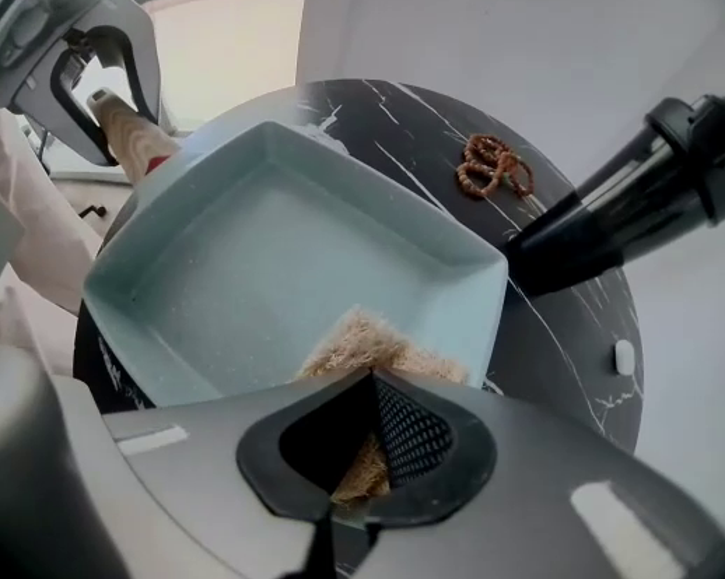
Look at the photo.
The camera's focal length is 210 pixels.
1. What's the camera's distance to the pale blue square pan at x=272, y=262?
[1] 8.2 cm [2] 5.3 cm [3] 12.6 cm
3
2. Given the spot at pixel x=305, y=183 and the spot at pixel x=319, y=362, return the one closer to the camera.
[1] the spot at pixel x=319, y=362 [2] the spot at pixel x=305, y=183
1
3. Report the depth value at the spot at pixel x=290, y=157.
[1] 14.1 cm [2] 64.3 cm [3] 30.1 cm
1
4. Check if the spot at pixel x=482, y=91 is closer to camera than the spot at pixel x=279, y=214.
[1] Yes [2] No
2
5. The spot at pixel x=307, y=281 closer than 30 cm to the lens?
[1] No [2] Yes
2
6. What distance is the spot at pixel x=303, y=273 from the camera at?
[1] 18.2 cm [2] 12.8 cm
2
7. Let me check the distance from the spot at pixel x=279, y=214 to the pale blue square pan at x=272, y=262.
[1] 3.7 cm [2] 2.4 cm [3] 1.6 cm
1
